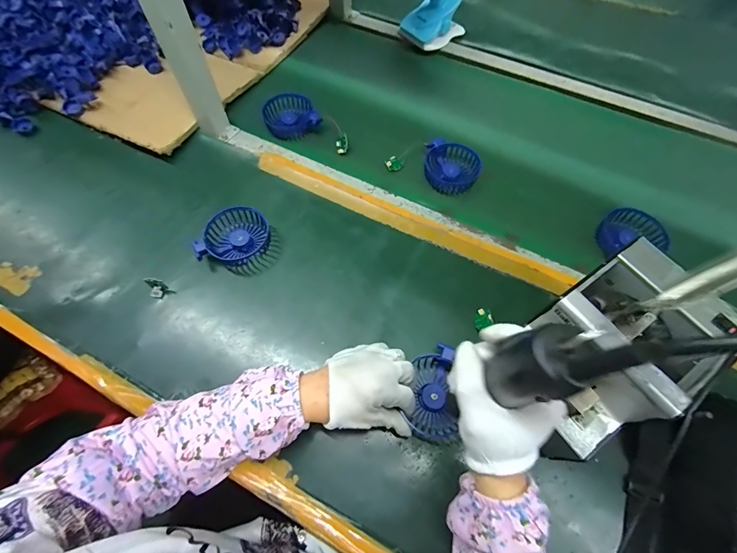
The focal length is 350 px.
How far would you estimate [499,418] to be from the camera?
0.242 metres

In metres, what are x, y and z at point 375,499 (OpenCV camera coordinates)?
(0.007, 0.238, 0.374)

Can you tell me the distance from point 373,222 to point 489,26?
24.13 inches

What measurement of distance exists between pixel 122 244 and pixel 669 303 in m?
0.662

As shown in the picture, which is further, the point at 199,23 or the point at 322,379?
the point at 199,23

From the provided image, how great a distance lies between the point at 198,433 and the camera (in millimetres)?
347

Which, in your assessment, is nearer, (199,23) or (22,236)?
(22,236)

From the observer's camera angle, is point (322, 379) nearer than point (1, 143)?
Yes

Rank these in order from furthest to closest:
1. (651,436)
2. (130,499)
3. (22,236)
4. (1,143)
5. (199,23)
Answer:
(199,23)
(1,143)
(22,236)
(651,436)
(130,499)

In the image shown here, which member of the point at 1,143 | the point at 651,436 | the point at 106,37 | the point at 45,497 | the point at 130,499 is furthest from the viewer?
the point at 106,37

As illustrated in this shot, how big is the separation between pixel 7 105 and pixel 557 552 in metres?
1.019

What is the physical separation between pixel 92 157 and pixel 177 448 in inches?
20.08

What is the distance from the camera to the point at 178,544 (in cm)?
30.0

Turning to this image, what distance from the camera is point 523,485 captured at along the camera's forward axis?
0.275 metres

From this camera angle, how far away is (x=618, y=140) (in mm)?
664

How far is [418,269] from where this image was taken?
496mm

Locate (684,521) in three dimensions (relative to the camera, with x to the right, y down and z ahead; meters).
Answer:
(0.309, 0.240, 0.342)

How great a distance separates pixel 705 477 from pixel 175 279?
2.120ft

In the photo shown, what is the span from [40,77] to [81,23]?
0.139m

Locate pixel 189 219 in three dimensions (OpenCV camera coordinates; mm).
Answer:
(-271, -87, 530)

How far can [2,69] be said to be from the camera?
58.2 cm

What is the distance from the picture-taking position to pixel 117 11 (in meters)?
0.697

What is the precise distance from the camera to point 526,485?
27.6 cm
